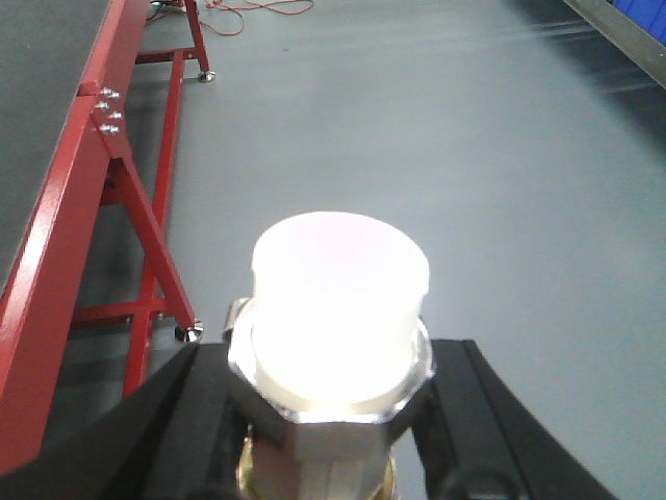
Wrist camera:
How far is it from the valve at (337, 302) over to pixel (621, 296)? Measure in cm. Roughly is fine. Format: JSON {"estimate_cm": 155}
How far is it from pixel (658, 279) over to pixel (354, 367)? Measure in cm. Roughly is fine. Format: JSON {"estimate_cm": 164}
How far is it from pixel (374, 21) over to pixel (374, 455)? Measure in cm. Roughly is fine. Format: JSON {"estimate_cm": 277}
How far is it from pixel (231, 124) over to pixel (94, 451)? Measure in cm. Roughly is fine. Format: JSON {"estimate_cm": 203}
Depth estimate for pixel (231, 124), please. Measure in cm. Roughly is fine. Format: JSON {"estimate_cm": 204}
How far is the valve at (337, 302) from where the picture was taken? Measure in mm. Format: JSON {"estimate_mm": 101}
